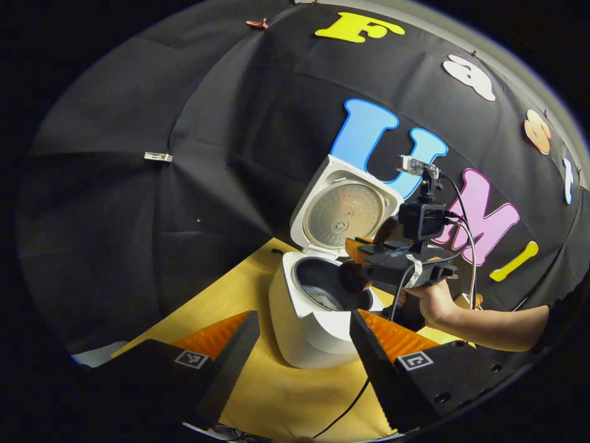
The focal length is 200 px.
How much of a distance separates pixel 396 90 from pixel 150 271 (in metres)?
1.06

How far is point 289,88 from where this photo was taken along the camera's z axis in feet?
1.57

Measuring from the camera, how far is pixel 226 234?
0.75 meters

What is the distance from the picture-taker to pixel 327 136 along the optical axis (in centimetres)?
52.1

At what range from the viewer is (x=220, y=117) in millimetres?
532

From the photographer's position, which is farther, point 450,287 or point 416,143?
point 450,287

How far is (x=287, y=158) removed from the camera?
0.58 metres

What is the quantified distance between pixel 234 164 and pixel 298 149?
232 mm

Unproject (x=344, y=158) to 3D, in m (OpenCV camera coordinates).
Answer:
(0.141, -0.209, 0.534)

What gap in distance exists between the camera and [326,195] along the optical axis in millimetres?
408

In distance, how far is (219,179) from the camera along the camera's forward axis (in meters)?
0.64

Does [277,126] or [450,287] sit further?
[450,287]

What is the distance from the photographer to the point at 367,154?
509 mm

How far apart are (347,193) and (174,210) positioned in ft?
1.86

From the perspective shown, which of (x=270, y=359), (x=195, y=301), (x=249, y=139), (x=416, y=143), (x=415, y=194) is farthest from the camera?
(x=249, y=139)

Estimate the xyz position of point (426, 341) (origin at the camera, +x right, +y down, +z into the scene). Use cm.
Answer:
(7.5, 7.8, 7.4)

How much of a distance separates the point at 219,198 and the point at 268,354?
57.3 cm
